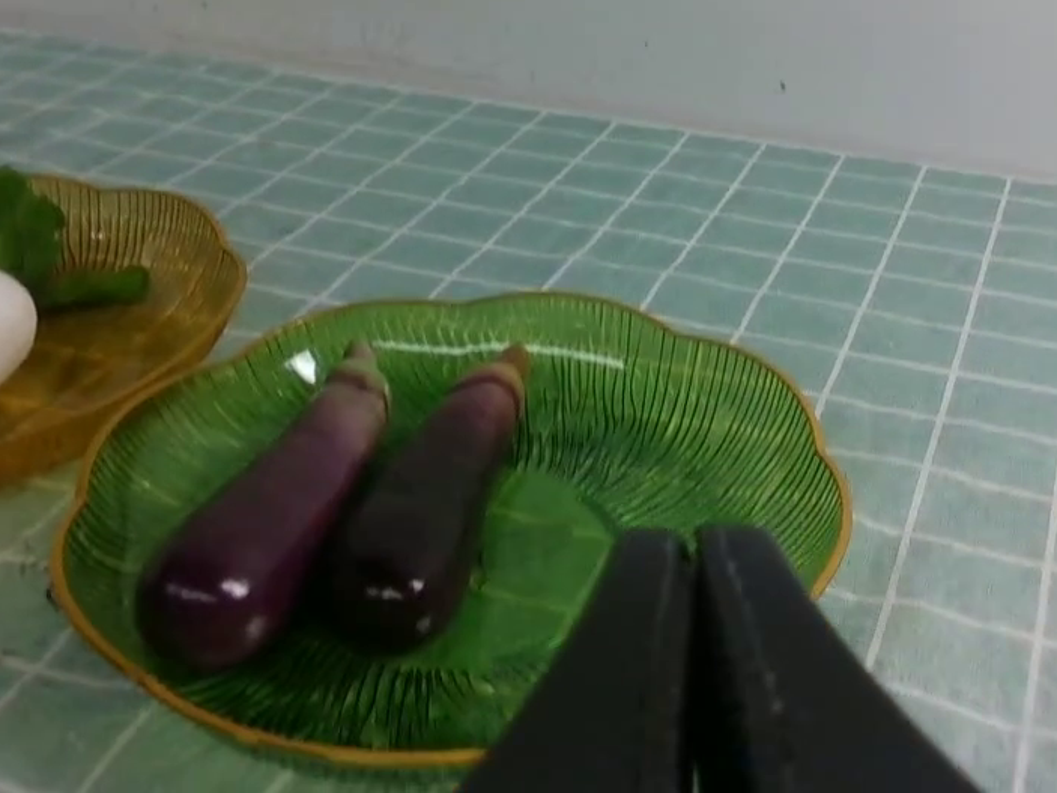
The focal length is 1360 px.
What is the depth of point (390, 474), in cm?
44.4
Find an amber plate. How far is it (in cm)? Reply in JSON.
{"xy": [110, 351], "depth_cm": 57.8}
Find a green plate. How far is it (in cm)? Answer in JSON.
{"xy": [671, 434], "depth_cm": 52.1}
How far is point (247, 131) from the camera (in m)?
0.809
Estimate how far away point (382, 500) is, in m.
0.429
